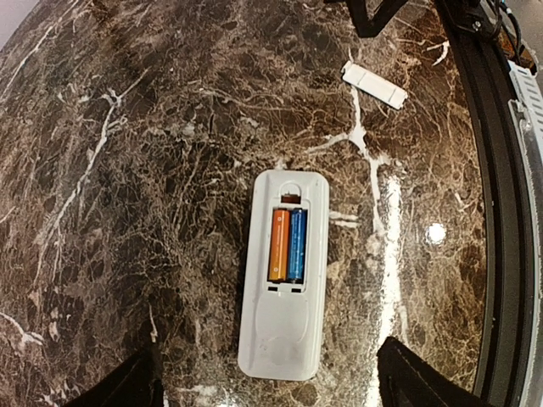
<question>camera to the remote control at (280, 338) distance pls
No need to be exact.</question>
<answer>6 in.</answer>
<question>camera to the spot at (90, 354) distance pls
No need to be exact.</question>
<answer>7 in.</answer>
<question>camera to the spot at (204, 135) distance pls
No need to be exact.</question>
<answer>9 in.</answer>
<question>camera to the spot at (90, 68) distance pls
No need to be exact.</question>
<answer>10 in.</answer>
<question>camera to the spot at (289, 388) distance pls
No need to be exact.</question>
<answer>6 in.</answer>
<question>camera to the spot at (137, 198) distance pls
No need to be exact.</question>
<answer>8 in.</answer>
